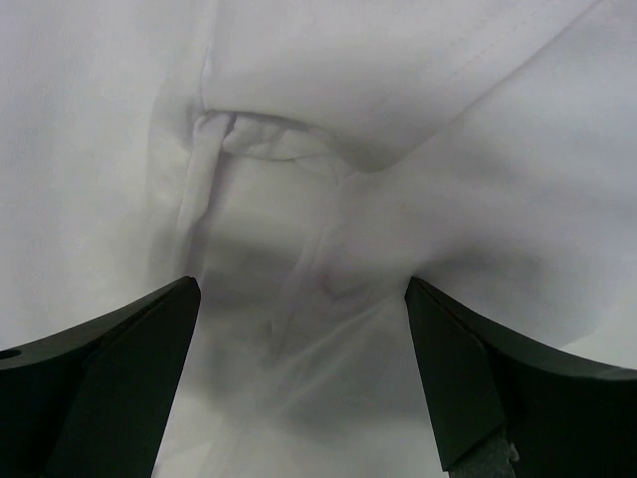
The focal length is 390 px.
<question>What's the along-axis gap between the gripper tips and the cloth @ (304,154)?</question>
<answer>around 3.1 centimetres</answer>
